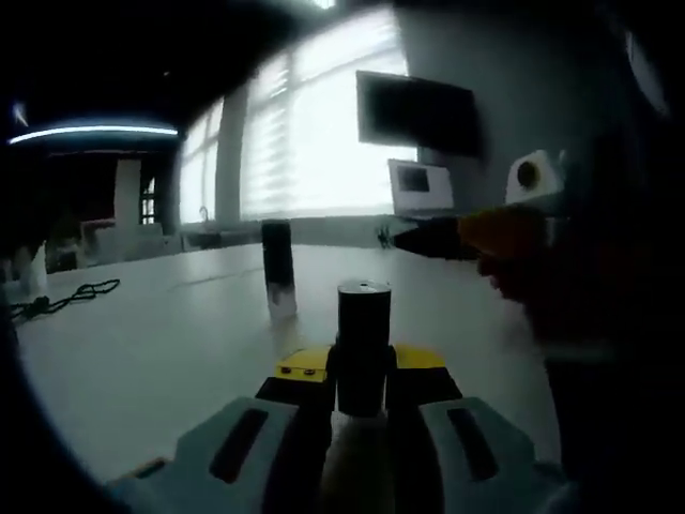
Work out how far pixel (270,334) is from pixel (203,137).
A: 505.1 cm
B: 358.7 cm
B: 358.7 cm
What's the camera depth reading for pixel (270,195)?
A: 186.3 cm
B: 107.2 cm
A: 186.3 cm
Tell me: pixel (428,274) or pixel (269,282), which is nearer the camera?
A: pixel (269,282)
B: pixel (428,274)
A: pixel (269,282)
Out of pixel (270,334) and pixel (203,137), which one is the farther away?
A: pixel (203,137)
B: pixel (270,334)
A: pixel (203,137)
